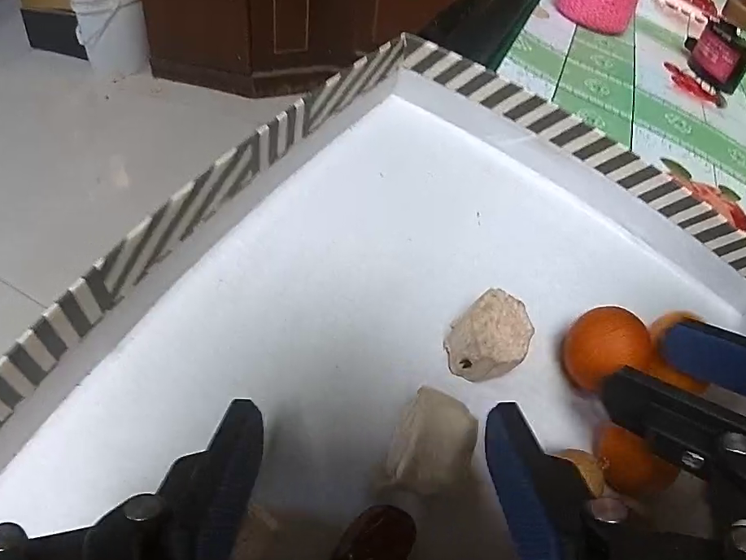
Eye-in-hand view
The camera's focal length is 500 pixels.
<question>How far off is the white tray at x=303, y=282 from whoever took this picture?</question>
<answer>17.4 cm</answer>
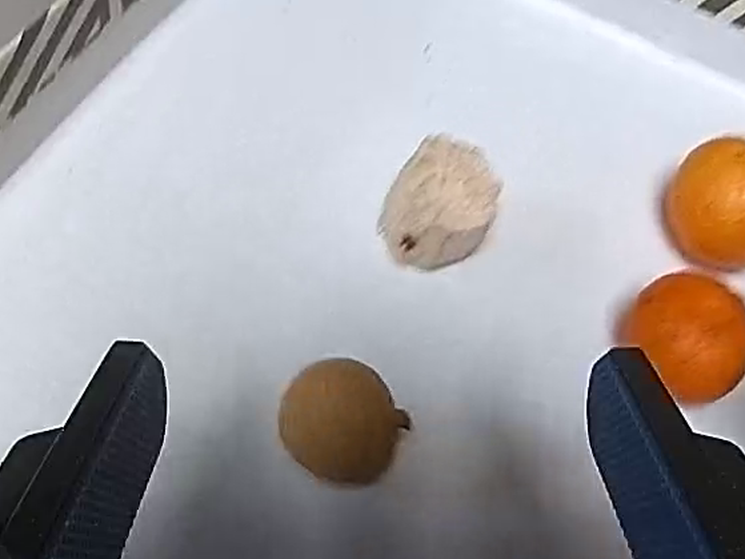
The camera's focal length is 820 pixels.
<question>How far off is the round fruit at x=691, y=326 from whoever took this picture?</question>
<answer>16.4 cm</answer>
